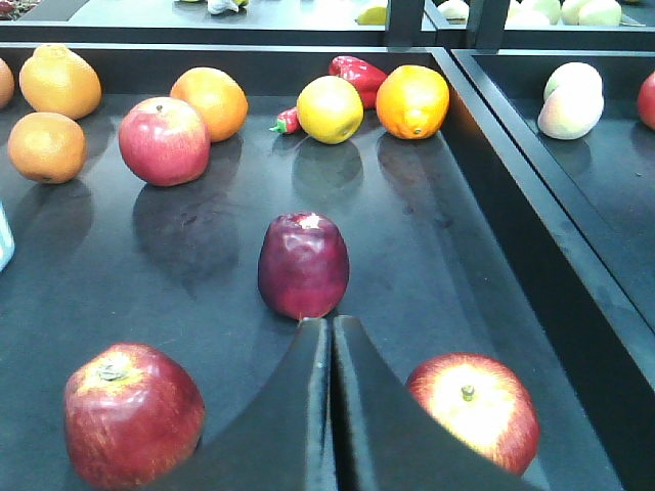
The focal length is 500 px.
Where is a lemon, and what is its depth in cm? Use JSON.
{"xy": [330, 108], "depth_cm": 62.2}
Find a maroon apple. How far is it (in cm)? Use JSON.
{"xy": [303, 264], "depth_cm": 37.7}
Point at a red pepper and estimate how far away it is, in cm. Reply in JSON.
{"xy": [358, 75], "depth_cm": 72.4}
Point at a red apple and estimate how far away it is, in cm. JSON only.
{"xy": [133, 414], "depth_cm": 26.9}
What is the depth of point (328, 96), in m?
0.623
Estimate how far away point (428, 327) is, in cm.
42.1
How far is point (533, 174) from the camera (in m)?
0.489
